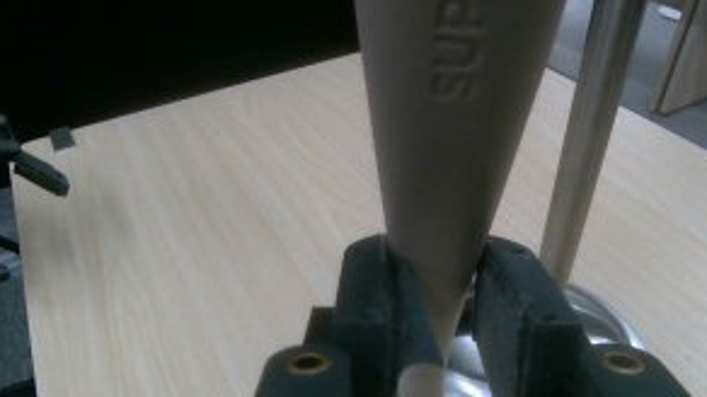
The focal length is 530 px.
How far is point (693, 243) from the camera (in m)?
0.418
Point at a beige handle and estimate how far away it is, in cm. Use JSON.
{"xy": [458, 98], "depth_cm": 6.7}
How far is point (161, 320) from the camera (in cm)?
37.2
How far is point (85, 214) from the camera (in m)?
0.459
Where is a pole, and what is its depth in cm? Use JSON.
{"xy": [599, 98], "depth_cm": 21.9}
